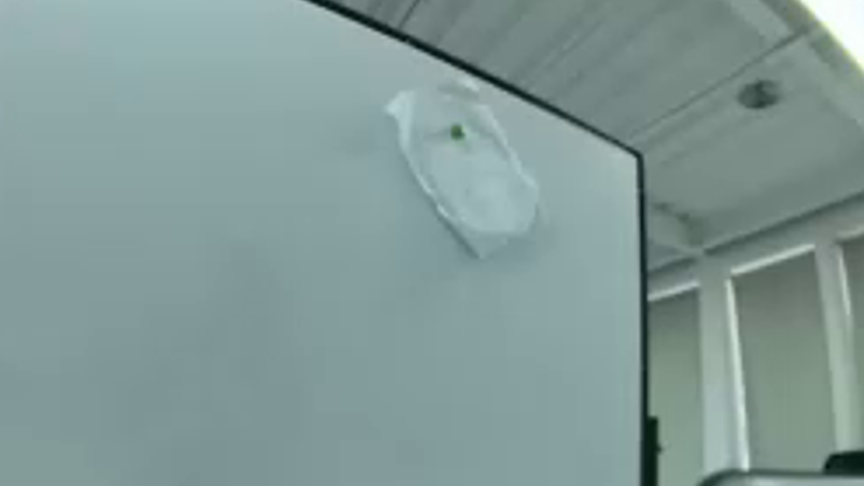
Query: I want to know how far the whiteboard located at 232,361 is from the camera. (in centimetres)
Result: 54.9
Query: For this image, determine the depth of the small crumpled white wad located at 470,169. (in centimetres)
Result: 79.3
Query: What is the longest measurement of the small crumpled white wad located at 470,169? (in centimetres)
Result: 28.0
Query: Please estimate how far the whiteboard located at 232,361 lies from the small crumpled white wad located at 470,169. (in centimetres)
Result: 43.7
